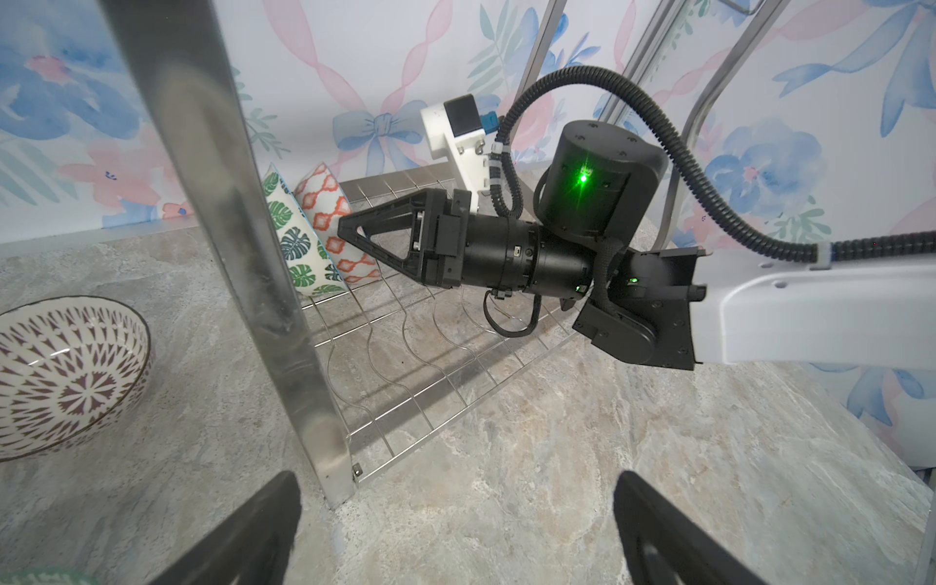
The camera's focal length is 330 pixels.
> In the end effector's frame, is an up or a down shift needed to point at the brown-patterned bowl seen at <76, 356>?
down
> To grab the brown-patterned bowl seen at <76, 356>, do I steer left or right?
left
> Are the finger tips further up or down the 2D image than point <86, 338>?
down
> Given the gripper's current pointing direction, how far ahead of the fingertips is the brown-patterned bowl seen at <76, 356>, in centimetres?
16.0 cm
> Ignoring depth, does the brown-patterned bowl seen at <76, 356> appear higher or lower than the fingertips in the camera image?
higher
